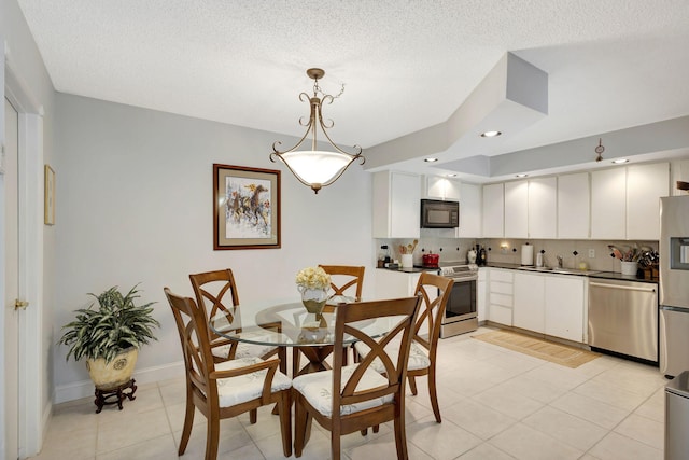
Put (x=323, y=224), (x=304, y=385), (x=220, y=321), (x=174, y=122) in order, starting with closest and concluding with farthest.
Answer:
1. (x=304, y=385)
2. (x=220, y=321)
3. (x=174, y=122)
4. (x=323, y=224)

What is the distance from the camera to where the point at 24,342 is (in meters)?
2.12

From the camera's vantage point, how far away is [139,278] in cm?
310

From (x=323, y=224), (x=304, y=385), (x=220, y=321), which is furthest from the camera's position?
(x=323, y=224)

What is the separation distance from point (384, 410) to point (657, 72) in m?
2.72

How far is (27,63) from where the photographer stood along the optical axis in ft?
6.27

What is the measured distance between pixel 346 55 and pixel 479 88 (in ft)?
3.26

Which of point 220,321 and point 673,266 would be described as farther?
point 673,266

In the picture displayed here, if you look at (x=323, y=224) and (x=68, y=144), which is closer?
(x=68, y=144)

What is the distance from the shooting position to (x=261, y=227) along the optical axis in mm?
3713

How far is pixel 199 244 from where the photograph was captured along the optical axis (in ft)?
11.1

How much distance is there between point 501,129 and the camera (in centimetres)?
270

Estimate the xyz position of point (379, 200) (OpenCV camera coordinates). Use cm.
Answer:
(45, -37, 461)

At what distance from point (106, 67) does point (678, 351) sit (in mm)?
5168

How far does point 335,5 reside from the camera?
1700 millimetres

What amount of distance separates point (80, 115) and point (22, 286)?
1465 mm

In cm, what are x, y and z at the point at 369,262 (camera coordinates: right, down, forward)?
(33, 42, 471)

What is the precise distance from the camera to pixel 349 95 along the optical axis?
2.80m

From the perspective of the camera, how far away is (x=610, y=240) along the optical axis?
14.3 ft

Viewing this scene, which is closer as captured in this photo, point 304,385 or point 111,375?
point 304,385

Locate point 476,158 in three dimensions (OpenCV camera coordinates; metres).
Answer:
(1.78, -0.96, 4.83)

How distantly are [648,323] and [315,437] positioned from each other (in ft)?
11.4

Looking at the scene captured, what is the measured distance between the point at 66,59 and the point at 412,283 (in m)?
3.80
